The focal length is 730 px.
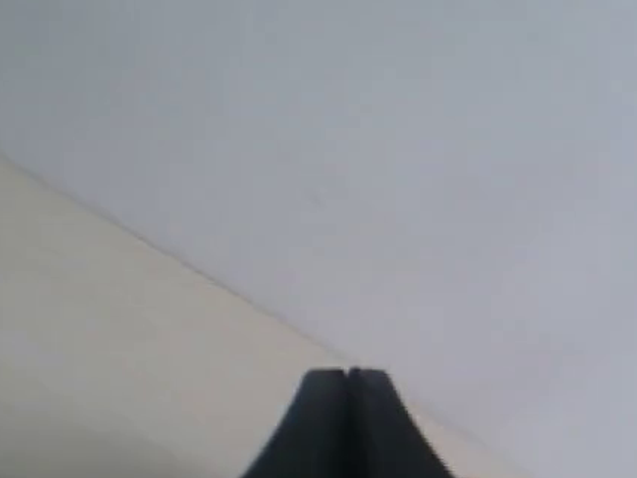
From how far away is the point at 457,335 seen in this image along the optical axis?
0.757 meters

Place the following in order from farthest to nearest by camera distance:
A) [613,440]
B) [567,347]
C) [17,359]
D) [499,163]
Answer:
[613,440] → [567,347] → [499,163] → [17,359]

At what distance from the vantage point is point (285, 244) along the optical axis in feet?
2.303

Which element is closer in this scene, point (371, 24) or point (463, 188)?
point (371, 24)

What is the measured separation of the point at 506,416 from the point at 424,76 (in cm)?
39.9

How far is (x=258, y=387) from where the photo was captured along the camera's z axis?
0.625m

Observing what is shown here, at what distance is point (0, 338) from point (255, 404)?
209 millimetres

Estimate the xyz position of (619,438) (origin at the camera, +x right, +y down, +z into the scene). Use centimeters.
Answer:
(34.2, 22.6, 82.9)

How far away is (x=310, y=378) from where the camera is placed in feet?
0.368

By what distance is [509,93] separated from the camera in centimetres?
63.6

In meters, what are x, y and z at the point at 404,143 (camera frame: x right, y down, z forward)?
(0.077, -0.086, 0.657)

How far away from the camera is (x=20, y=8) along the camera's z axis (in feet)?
1.953

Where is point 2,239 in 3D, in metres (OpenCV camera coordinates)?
(-0.235, 0.000, 0.560)

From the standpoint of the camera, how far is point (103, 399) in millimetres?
485

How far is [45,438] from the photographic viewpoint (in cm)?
42.6

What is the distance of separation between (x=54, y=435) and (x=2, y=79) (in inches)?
12.91

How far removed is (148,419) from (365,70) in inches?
13.02

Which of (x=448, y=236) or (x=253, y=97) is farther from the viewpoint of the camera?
(x=448, y=236)

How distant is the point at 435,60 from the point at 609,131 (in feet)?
0.578

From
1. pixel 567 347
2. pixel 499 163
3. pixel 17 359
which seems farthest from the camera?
pixel 567 347

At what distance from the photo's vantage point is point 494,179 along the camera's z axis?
67.7 cm

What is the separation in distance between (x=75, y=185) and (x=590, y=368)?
0.555 meters

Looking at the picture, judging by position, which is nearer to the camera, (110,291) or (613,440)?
(110,291)
